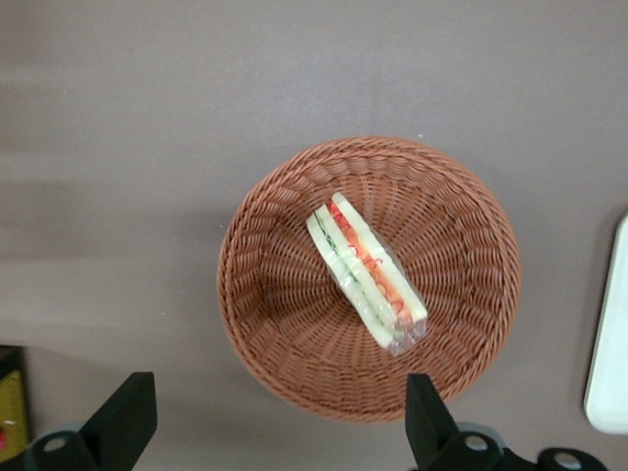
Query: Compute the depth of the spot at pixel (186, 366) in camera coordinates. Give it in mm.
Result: 496mm
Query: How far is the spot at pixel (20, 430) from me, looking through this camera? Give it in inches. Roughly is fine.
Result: 20in
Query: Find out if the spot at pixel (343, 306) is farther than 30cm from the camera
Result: yes
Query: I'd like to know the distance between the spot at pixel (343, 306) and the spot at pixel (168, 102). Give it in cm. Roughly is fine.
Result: 28cm
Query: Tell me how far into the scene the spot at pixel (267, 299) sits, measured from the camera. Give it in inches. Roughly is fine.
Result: 18in
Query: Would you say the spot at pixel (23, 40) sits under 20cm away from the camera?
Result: no
